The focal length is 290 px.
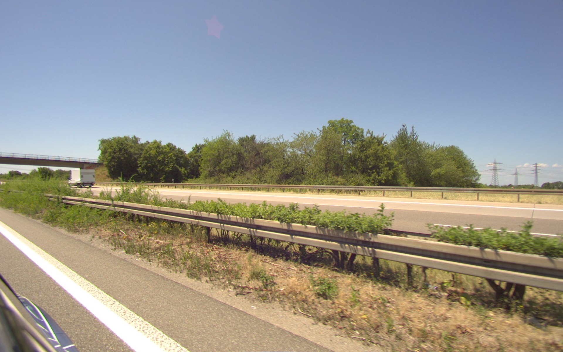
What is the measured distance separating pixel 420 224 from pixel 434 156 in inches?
2433

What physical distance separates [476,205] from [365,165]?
33039 mm

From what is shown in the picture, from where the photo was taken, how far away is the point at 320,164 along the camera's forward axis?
127ft

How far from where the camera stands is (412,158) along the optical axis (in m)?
60.1

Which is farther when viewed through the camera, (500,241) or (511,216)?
(511,216)

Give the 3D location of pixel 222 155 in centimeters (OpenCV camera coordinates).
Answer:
(-1000, -346, 5386)

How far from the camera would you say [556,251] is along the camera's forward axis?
265cm

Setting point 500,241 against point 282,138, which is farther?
point 282,138

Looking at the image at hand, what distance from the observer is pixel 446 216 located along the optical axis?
11025 millimetres

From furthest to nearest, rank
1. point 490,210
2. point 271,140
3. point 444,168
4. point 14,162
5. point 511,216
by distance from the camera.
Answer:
point 14,162
point 444,168
point 271,140
point 490,210
point 511,216

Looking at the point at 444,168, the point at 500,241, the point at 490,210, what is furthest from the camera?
the point at 444,168

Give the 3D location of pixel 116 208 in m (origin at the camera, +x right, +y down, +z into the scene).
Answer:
(-5.11, 1.04, 9.29)

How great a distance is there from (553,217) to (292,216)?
9405 millimetres

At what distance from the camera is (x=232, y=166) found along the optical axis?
4952cm

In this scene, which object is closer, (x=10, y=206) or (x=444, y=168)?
(x=10, y=206)

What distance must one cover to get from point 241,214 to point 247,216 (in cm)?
63

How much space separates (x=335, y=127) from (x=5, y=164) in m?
84.4

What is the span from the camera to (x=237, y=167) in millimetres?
49259

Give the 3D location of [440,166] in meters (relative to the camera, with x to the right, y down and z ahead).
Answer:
(35.17, -1.74, 62.83)

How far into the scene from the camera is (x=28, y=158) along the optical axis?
77.1m

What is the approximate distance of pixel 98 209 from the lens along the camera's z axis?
9450mm

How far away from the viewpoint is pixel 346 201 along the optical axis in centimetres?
1792

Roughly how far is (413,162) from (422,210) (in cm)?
5332
